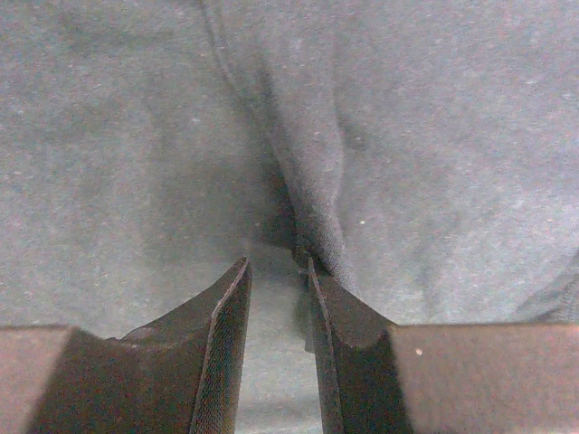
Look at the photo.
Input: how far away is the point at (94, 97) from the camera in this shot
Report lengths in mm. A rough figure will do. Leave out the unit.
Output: 111
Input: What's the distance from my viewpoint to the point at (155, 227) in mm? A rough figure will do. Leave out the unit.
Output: 139
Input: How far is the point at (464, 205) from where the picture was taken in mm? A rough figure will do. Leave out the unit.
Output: 161
